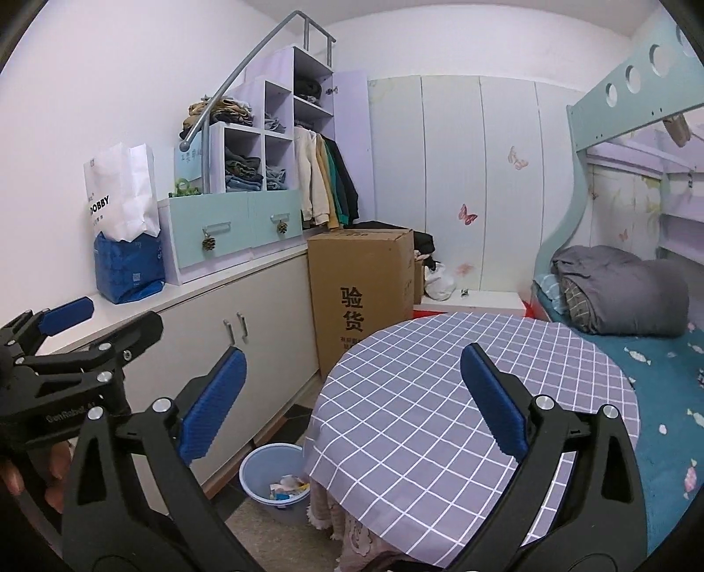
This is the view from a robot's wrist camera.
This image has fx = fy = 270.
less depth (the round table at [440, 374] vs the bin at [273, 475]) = round table
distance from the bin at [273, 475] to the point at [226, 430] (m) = 0.253
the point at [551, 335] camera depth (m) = 0.485
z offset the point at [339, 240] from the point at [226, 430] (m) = 0.373
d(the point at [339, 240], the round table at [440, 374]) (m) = 0.864
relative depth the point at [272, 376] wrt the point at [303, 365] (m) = -0.236
